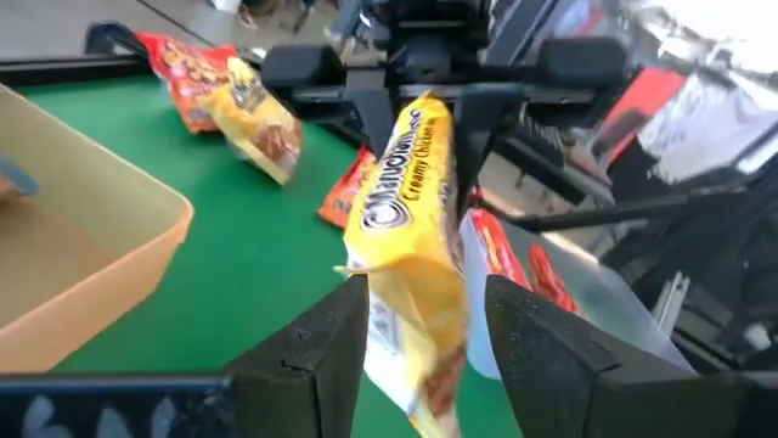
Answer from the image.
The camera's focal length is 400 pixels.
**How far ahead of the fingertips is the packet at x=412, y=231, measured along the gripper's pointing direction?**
1.1 cm in the pointing direction.

